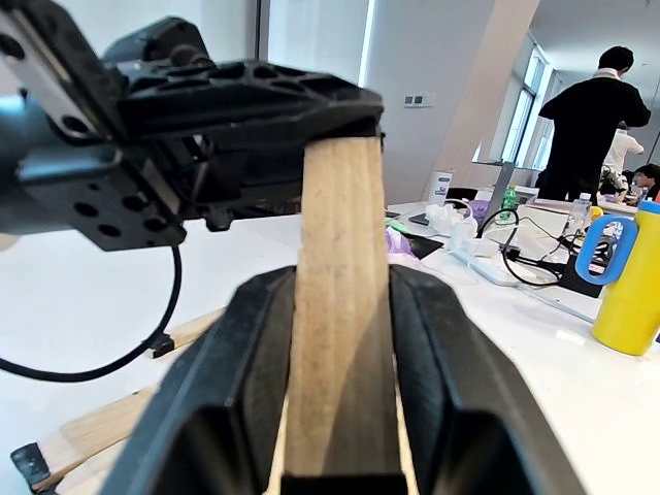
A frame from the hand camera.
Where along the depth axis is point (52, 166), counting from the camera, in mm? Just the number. 111
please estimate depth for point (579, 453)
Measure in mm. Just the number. 266
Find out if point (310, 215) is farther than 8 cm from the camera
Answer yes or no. yes
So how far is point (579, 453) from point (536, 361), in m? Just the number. 0.136
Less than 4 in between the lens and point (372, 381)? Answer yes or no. yes
